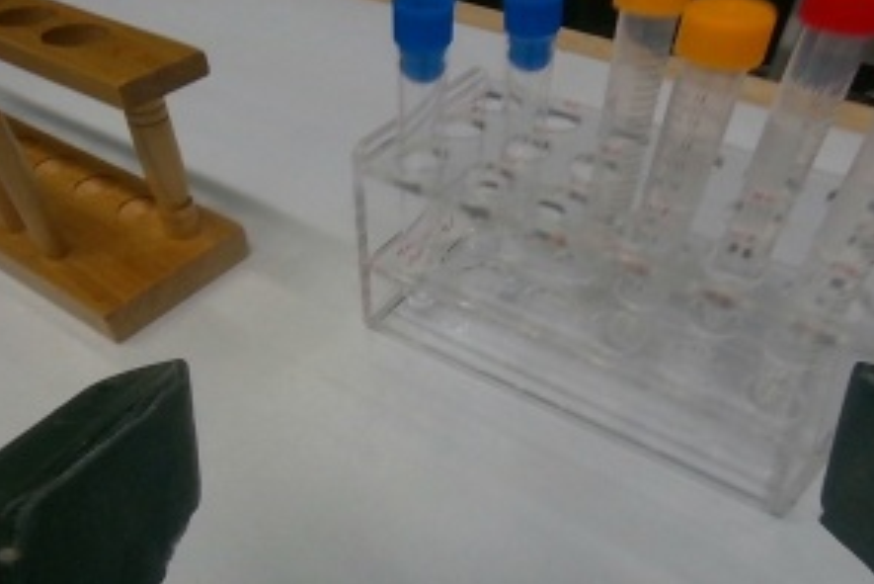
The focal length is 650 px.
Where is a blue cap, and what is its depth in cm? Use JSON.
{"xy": [425, 28], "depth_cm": 16.2}
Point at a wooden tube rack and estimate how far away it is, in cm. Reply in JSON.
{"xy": [119, 250], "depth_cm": 25.0}
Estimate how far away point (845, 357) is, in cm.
15.0
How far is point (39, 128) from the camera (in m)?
0.349
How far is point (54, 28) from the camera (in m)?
0.225
